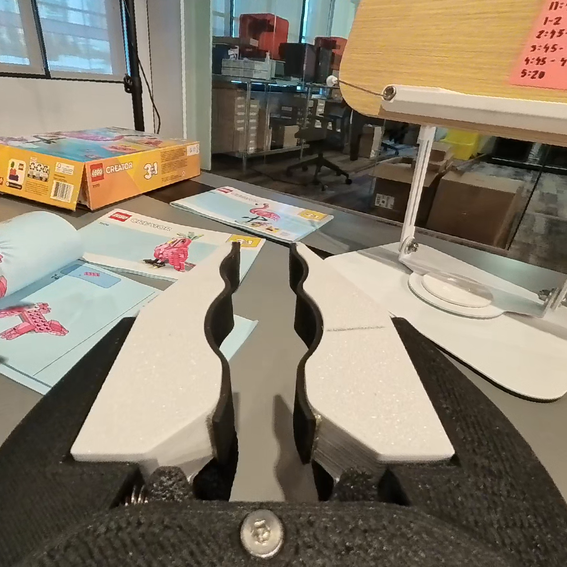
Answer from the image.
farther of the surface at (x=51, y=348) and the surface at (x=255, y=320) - the surface at (x=255, y=320)
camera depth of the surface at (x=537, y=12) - 26.2 cm
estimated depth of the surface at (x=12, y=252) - 27.5 cm
